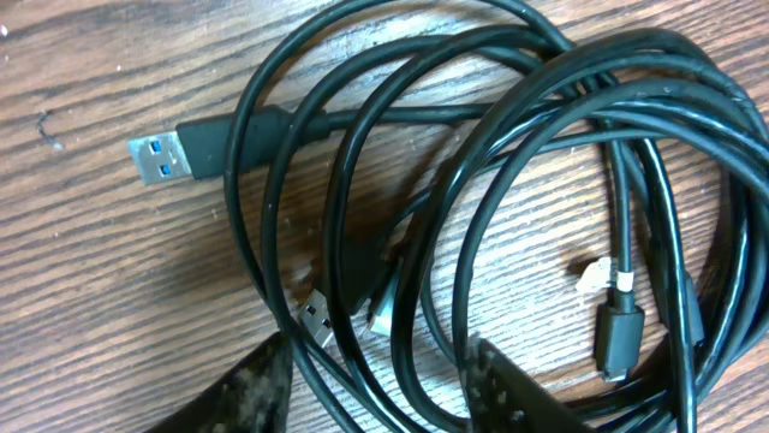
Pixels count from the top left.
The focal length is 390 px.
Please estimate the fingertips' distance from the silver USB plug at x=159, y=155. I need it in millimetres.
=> ~75 millimetres
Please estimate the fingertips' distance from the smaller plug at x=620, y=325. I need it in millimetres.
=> ~81 millimetres
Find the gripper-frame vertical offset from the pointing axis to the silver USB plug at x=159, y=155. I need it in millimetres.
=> 43 millimetres up
